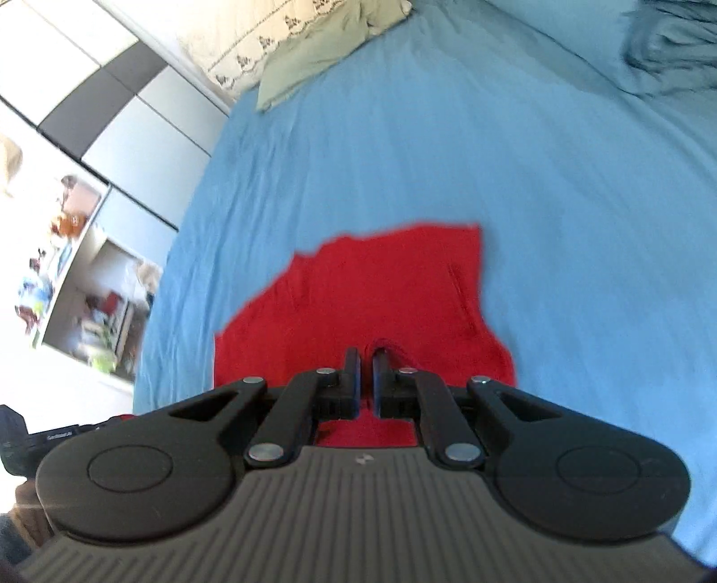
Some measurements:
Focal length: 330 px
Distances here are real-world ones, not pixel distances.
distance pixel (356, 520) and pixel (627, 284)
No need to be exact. 37 cm
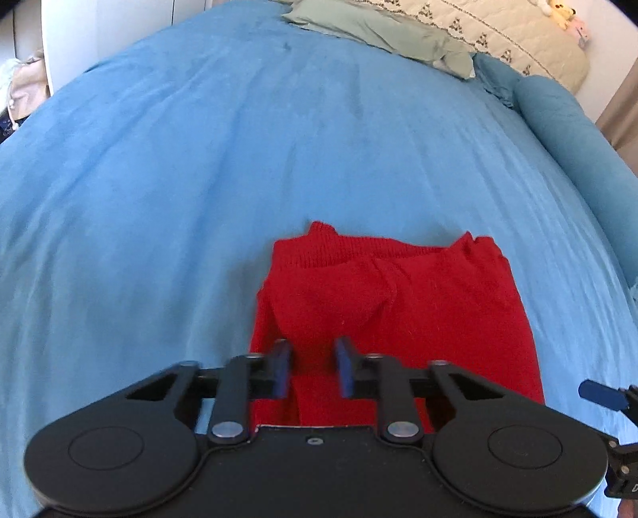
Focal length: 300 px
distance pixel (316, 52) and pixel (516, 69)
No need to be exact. 118 cm
